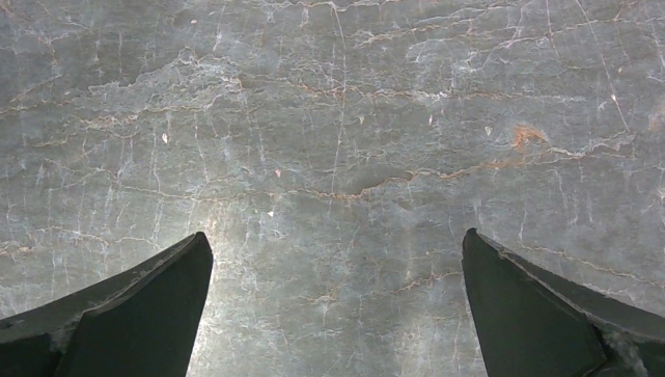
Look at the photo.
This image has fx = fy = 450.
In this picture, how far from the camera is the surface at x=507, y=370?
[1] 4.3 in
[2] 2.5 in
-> 1
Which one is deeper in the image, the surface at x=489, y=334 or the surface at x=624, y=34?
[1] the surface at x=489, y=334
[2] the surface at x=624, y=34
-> 2
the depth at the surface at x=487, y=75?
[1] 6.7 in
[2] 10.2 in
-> 2
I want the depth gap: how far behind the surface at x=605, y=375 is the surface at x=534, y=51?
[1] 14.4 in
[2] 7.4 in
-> 2
